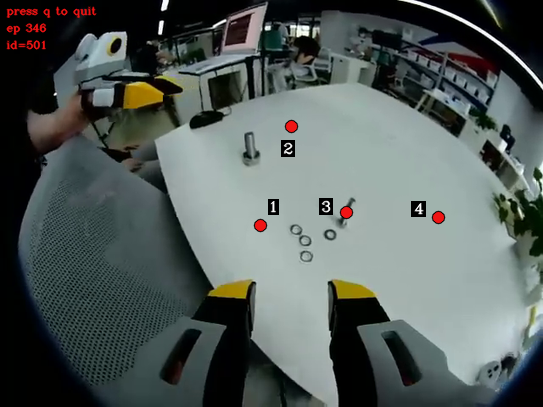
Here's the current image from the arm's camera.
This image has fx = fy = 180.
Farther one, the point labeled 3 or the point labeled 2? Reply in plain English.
The point labeled 2, I'd say.

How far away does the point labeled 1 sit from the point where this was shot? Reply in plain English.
10.6 inches.

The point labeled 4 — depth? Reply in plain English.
Around 11.0 inches.

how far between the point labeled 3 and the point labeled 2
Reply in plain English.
12.5 inches or so.

